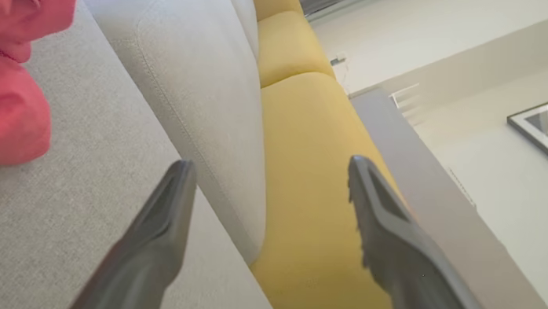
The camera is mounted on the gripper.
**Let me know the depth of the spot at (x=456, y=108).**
about 208.4 cm

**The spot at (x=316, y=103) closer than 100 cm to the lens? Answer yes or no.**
no

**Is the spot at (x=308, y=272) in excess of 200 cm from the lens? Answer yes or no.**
no

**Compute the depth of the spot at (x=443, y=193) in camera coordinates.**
about 128.2 cm

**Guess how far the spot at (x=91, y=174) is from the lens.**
about 28.5 cm

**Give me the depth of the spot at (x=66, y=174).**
about 25.9 cm

